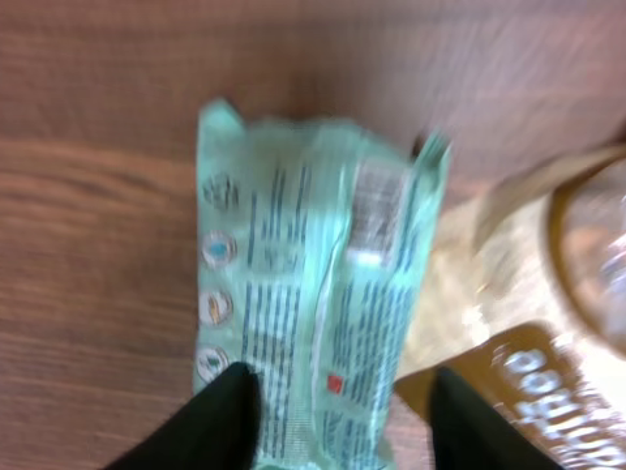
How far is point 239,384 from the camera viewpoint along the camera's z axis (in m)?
0.087

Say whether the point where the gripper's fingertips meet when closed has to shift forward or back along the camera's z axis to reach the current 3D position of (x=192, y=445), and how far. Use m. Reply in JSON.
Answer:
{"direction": "back", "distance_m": 0.033}

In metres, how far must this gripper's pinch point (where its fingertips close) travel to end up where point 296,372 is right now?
0.047

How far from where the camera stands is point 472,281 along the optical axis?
132mm

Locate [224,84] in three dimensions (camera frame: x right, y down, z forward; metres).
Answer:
(-0.029, -0.051, 0.144)

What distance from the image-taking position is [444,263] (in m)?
0.136

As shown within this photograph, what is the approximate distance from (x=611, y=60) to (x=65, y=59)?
180 millimetres

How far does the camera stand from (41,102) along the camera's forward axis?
0.152 m

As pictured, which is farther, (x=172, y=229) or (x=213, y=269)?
(x=172, y=229)

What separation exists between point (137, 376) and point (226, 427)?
0.114 meters

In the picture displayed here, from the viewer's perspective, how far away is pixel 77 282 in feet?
0.549

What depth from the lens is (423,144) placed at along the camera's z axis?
14.2 cm

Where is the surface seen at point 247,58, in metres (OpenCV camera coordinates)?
(-0.021, -0.058, 0.141)

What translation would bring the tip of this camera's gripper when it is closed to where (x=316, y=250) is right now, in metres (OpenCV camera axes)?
(-0.004, -0.029, 0.034)

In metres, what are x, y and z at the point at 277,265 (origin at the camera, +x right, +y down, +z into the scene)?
(-0.011, 0.009, 0.132)

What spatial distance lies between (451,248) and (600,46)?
0.080 metres

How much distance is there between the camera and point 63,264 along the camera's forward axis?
166mm

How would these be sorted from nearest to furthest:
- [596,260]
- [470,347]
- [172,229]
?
[596,260], [470,347], [172,229]

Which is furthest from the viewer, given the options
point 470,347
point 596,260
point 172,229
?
point 172,229

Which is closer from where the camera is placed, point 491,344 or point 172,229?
point 491,344

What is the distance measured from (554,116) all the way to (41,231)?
0.188m

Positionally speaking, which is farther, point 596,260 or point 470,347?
point 470,347

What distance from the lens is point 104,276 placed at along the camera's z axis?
165 millimetres

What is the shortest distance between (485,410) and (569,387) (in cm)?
7.2

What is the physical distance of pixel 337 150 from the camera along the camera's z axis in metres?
0.130

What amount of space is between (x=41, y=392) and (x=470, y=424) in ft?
0.602

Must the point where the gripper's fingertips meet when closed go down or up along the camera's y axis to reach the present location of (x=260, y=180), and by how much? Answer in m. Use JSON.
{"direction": "up", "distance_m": 0.050}
